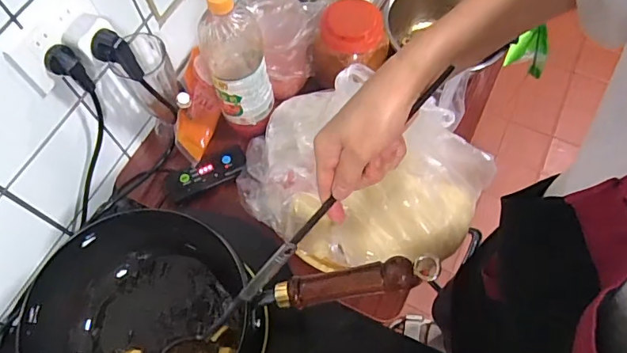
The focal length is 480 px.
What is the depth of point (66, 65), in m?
0.560
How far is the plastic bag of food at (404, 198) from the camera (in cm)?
66.8
